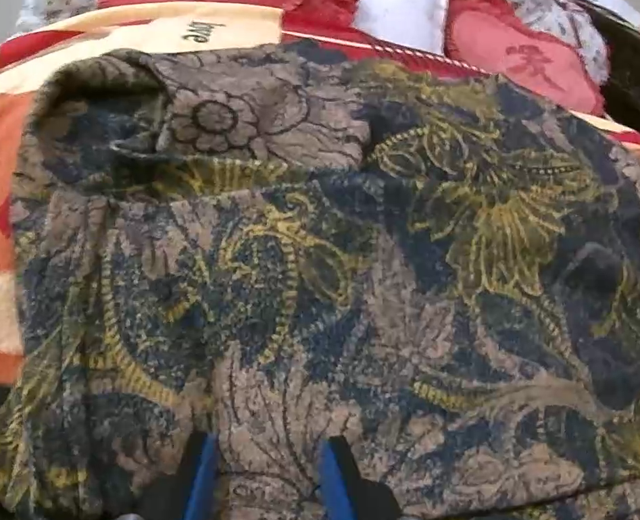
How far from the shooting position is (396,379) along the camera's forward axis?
0.412 feet

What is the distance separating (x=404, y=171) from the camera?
16.8 centimetres

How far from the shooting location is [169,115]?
0.464 ft

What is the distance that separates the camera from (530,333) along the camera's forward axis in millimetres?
146

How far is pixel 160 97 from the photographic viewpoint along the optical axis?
0.150 m

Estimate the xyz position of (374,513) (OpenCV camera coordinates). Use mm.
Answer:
(13, 54, 77)

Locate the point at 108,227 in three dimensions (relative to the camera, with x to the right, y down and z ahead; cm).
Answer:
(-7.1, -1.4, 12.8)

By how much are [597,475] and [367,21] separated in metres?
0.645

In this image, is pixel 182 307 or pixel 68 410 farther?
pixel 182 307

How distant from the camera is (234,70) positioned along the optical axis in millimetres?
173

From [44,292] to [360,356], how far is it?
10.2 cm

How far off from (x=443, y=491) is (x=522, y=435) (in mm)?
38

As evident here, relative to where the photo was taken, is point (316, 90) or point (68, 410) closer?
point (68, 410)

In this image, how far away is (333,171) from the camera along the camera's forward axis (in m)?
0.156

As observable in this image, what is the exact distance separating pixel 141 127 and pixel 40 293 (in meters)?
0.073

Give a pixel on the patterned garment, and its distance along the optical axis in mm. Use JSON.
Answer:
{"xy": [350, 259], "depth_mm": 143}

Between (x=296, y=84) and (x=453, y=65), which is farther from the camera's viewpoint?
(x=453, y=65)

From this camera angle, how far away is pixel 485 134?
0.194 m
